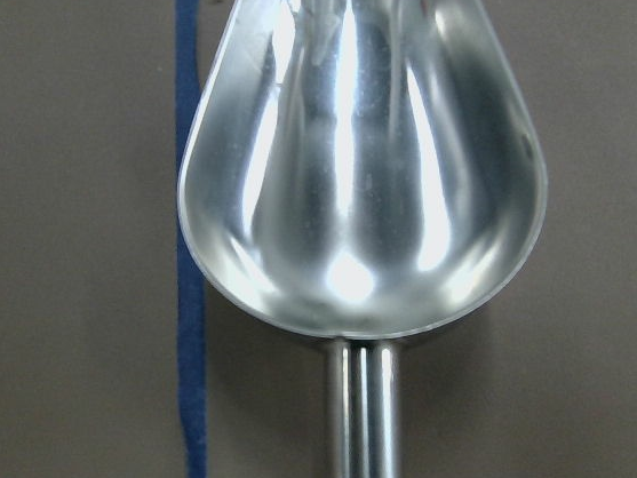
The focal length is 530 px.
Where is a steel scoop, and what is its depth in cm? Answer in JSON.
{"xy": [363, 184], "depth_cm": 17.2}
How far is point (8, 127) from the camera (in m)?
0.20
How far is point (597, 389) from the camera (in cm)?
17.3
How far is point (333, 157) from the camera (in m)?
0.17
